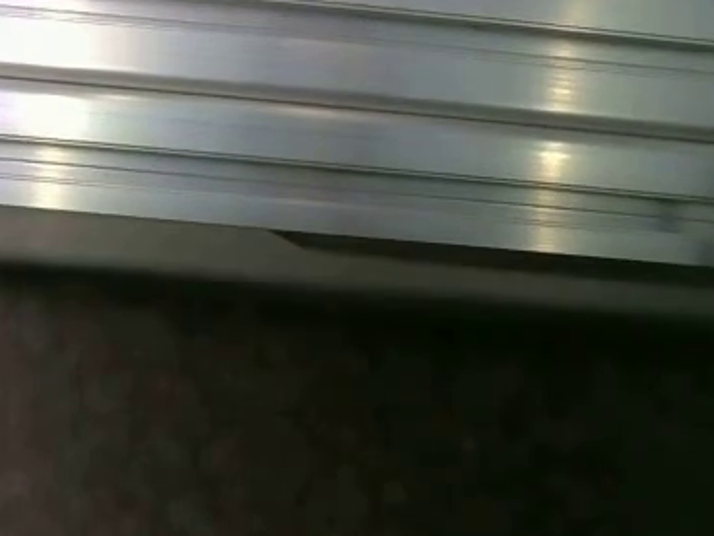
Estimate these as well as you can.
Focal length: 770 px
Operator: Estimate how far from the lens the spot at (709, 2) is. Round it.
Robot: 20 cm
Operator: Tell me how far into the scene the spot at (439, 12) sits, measured from the camera. Round it.
Robot: 19 cm
Operator: Find the distance between the spot at (709, 2) and the spot at (373, 68). Round it.
Robot: 9 cm
Operator: Need depth of the spot at (352, 127) from the camera. Round it.
Robot: 20 cm
Operator: depth of the spot at (464, 100)
Round it.
Robot: 20 cm
Operator: What is the depth value of the spot at (629, 2)? Round it.
Robot: 20 cm
Operator: How far off is the spot at (373, 68) from whoever took this picture? Round it.
Robot: 20 cm
